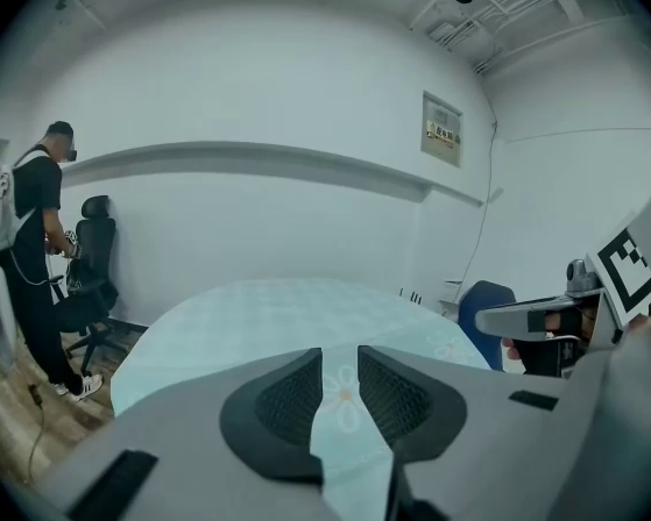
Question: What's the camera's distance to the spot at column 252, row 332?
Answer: 45.0 centimeters

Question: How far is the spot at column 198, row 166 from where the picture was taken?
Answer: 95.5 centimeters

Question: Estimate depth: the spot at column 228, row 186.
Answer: 102.7 centimeters

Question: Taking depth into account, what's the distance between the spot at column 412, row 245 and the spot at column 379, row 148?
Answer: 80.6 centimeters

